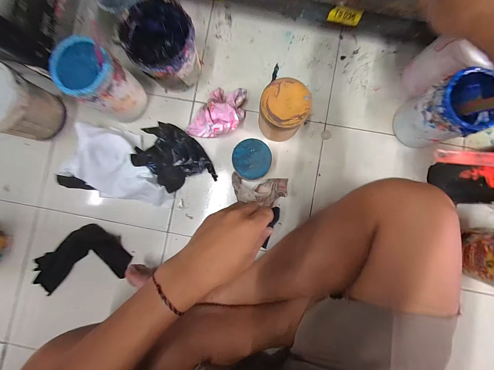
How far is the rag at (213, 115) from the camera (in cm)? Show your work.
Edge pixels: (239, 88), (204, 138)
Real span ≈ 12.9 cm
Span in the image = √((239 − 204)² + (138 − 88)²) = 61 px
Focal length ≈ 220 px
Distance from the camera = focal length × real span / span in the image = 220 × 12.9 / 61 = 46.5 cm
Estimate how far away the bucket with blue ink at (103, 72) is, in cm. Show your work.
Edge pixels: (54, 47), (140, 116)
Real span ≈ 21.3 cm
Span in the image = √((140 − 54)² + (116 − 47)²) = 110 px
Distance from the camera = focal length × real span / span in the image = 220 × 21.3 / 110 = 42.6 cm
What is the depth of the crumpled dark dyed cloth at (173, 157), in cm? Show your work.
Edge pixels: (148, 127), (216, 181)
Real span ≈ 18.2 cm
Span in the image = √((216 − 148)² + (181 − 127)²) = 87 px
Distance from the camera = focal length × real span / span in the image = 220 × 18.2 / 87 = 46.0 cm
